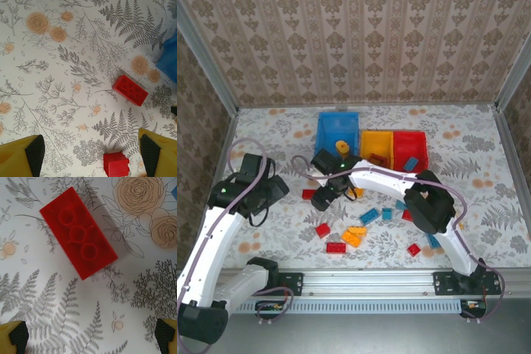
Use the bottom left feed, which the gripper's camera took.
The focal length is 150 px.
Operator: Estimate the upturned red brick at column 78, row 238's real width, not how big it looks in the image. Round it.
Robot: 3 centimeters.
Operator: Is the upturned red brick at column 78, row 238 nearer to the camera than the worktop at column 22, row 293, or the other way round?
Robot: The upturned red brick.
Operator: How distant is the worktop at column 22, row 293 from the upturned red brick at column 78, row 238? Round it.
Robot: 8 centimeters.
